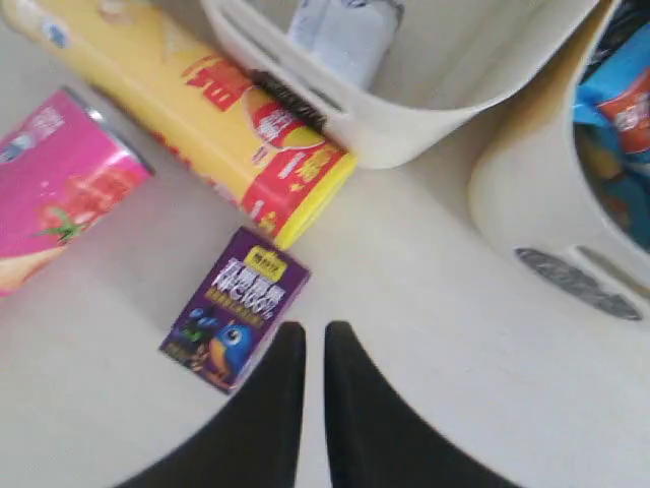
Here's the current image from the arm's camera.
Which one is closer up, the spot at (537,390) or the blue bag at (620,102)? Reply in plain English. Going with the blue bag at (620,102).
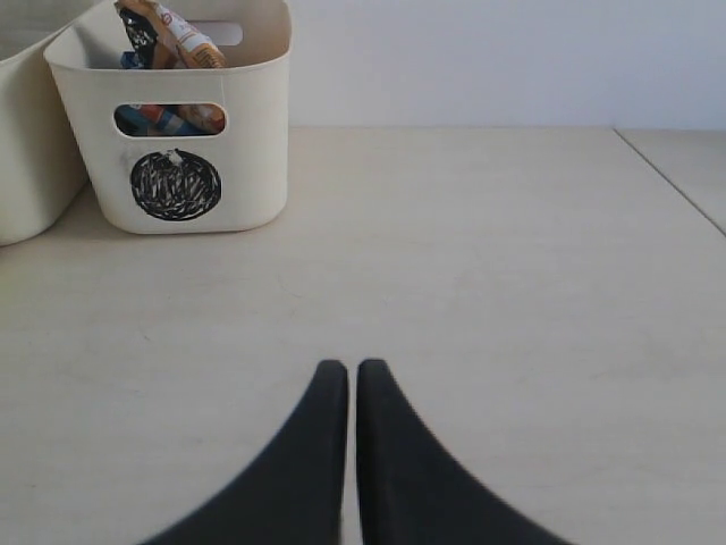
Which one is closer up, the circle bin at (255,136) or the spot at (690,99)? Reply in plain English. Going with the circle bin at (255,136).
